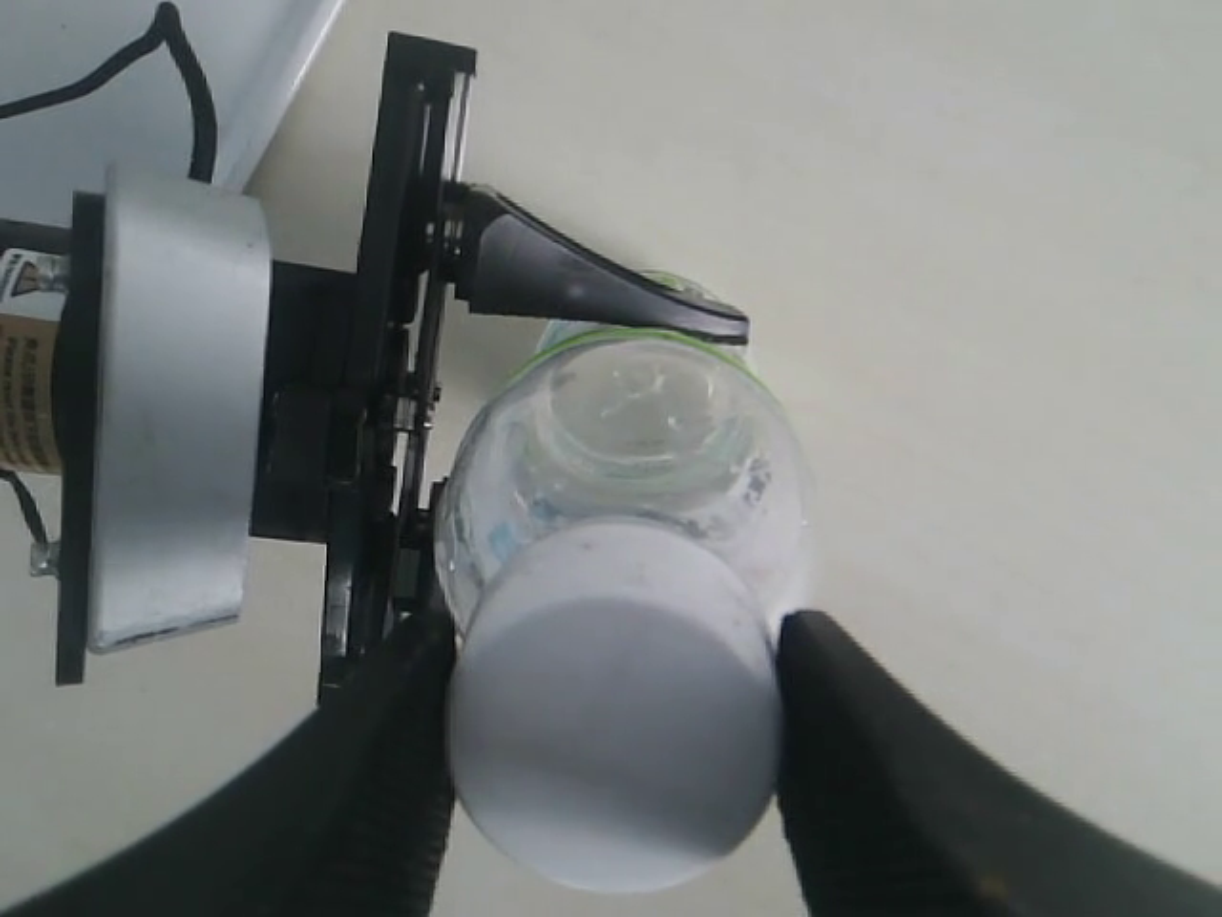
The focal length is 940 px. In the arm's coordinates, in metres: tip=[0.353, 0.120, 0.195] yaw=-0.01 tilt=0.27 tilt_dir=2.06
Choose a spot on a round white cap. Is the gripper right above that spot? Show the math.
Round white cap: at (617, 719)
Going straight down, the gripper lands at: (620, 685)
Gap right in the image ≈ 0.001 m
Gap up in the image ≈ 0.003 m
Image right, in the arm's axes = (cos(yaw), sin(yaw)) = (cos(-0.01), sin(-0.01)) = (1.000, -0.010)
Image up, in the arm's axes = (-sin(yaw), cos(yaw)) = (0.010, 1.000)
Move = gap right * image right + gap up * image up = 0.001 * (1.000, -0.010) + 0.003 * (0.010, 1.000) = (0.001, 0.003) m
Goal = tip + move = (0.353, 0.120) + (0.001, 0.003) = (0.354, 0.123) m
Length of the move = sqrt(0.001^2 + 0.003^2) = 0.003 m
Lined up (within 0.02 m)? 0.003 < 0.02, so yes
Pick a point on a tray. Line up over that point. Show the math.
Tray: at (79, 48)
Going straight down, the gripper lands at: (620, 685)
Gap right in the image ≈ -0.226 m
Gap up in the image ≈ 0.139 m
Image right, in the arm's axes = (cos(yaw), sin(yaw)) = (cos(-0.01), sin(-0.01)) = (1.000, -0.010)
Image up, in the arm's axes = (-sin(yaw), cos(yaw)) = (0.010, 1.000)
Move = gap right * image right + gap up * image up = -0.226 * (1.000, -0.010) + 0.139 * (0.010, 1.000) = (-0.225, 0.141) m
Goal = tip + move = (0.353, 0.120) + (-0.225, 0.141) = (0.128, 0.261) m
Length of the move = sqrt((-0.225)^2 + 0.141^2) = 0.266 m
Lined up before the move (within 0.02 m)? 0.266 >= 0.02, so no
